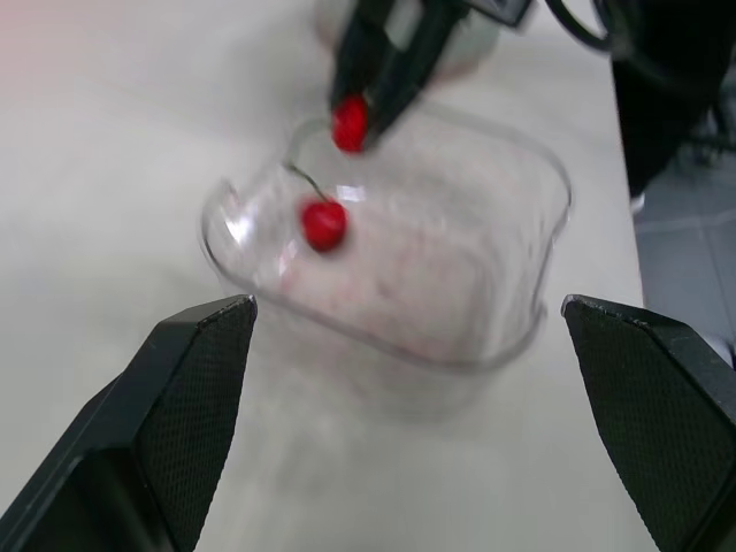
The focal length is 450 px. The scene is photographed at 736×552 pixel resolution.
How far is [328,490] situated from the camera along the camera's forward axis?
20.1 cm

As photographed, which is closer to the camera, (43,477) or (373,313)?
(43,477)

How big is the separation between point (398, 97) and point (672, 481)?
17.3cm

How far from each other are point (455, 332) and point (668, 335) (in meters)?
0.185

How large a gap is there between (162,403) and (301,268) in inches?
8.50

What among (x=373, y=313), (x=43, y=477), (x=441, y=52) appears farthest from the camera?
(x=373, y=313)

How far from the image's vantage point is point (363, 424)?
22.0 centimetres

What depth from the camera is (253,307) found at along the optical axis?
0.103 metres

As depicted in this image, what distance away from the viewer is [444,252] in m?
0.293

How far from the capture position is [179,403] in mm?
65

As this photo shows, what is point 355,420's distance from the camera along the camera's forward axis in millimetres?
222

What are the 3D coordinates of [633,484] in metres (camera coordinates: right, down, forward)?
(0.043, 0.034, 0.076)

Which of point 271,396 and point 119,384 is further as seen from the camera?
point 271,396

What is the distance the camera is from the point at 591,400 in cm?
9.1

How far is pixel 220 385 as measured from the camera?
0.261 ft

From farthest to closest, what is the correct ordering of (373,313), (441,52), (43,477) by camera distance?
(373,313)
(441,52)
(43,477)

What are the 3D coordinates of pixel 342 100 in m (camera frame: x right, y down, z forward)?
(-0.014, -0.082, 0.211)

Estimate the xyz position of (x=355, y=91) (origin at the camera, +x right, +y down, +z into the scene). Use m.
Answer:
(-0.008, -0.085, 0.208)

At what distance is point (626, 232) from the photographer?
12.63 inches

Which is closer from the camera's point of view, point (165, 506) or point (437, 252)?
point (165, 506)

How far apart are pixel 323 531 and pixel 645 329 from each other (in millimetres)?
165

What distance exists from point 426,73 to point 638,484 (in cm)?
17.4

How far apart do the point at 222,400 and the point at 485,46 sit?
425 mm
